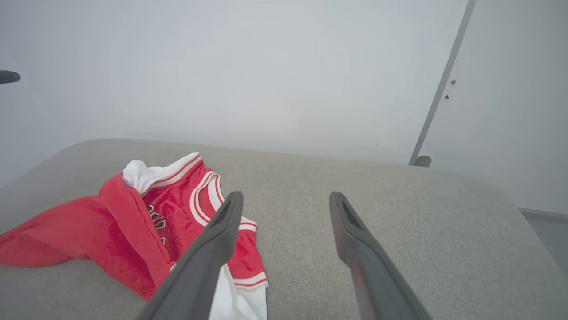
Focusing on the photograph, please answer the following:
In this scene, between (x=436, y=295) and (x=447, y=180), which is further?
(x=447, y=180)

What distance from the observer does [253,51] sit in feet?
1.753

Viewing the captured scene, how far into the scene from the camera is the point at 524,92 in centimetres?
51.0

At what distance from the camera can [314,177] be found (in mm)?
426

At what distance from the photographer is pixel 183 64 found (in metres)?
0.590

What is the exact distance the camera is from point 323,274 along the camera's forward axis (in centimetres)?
27.6

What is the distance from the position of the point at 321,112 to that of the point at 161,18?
462mm

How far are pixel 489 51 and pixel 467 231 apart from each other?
43.3 cm

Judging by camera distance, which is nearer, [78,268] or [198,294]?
[198,294]

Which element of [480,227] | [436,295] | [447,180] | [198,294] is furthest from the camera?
[447,180]

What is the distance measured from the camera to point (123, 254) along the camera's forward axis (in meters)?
0.267

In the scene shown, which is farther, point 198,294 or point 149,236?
point 149,236

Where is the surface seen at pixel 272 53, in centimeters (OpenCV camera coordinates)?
(-2.9, -25.4, 52.8)

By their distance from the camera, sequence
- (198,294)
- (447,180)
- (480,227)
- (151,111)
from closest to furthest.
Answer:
(198,294), (480,227), (447,180), (151,111)

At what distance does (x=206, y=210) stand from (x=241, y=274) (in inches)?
4.97

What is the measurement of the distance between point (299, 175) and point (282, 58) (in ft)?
0.969

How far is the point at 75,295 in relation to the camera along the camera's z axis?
268 mm

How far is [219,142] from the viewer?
28.33 inches

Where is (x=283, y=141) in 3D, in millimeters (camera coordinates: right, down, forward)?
(-3, -53, 670)

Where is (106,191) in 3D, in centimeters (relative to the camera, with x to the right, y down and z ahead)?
(-26.4, 4.8, 32.1)

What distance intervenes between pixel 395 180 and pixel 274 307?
1.007ft

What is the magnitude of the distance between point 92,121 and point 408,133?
1058 mm

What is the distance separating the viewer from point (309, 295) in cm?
25.7
